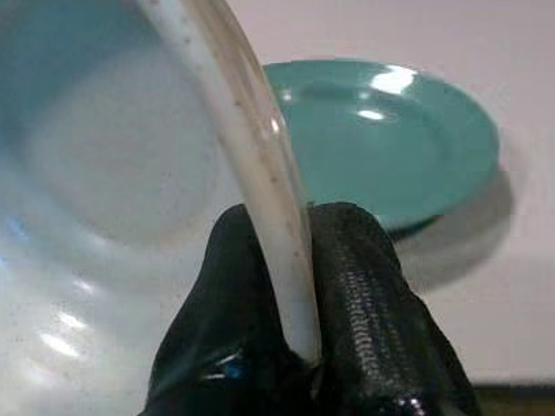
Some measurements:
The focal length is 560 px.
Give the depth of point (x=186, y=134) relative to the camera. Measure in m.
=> Approximately 0.112 metres.
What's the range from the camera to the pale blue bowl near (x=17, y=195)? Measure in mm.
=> 153 millimetres, roughly.
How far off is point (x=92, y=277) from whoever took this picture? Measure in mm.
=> I'd say 155 millimetres.
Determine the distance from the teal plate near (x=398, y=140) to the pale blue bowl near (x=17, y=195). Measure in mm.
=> Approximately 268 millimetres.
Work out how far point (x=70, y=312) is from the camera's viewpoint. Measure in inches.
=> It's 6.2 inches away.
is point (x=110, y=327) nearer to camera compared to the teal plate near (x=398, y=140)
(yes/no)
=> yes
